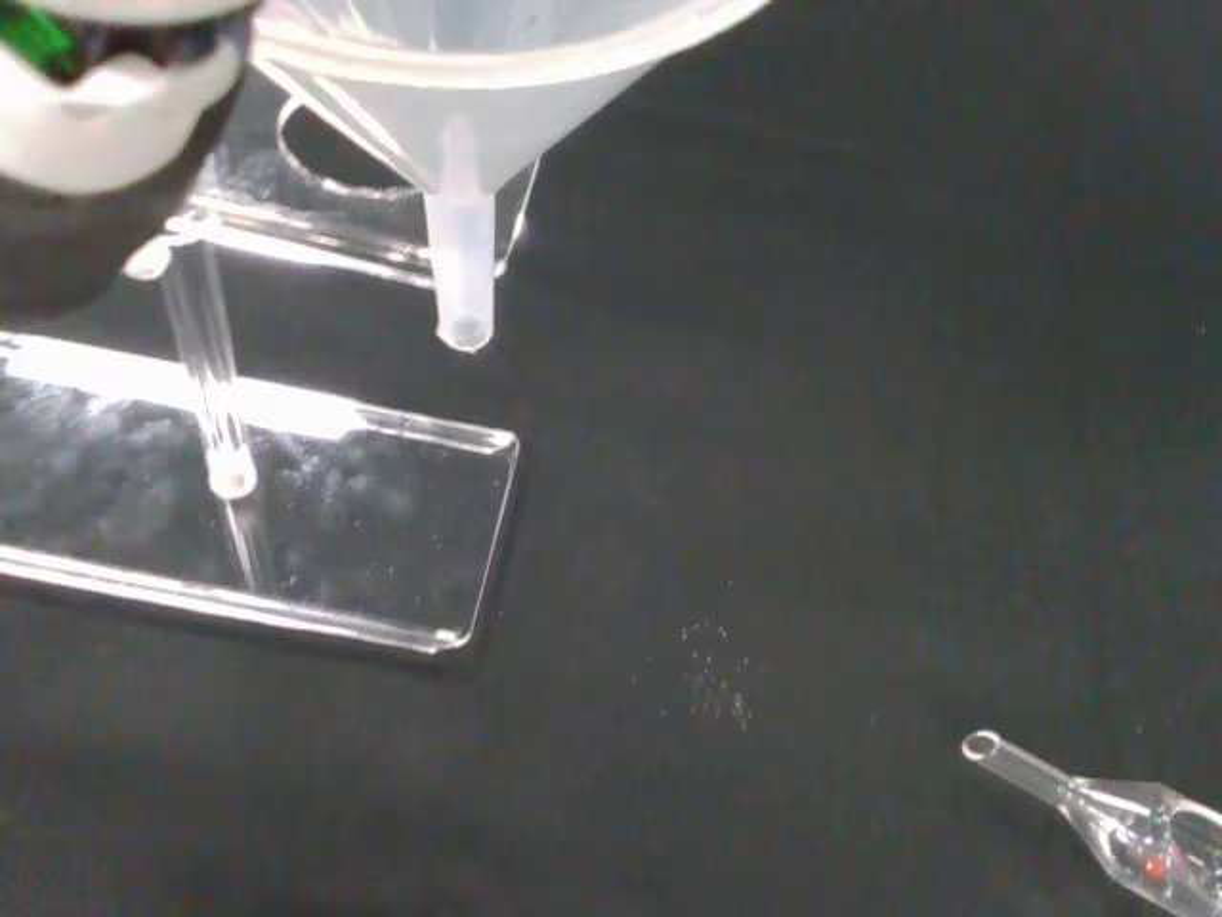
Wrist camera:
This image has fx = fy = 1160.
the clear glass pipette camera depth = 0.399 meters
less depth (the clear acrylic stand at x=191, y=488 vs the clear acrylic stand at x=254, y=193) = the clear acrylic stand at x=254, y=193
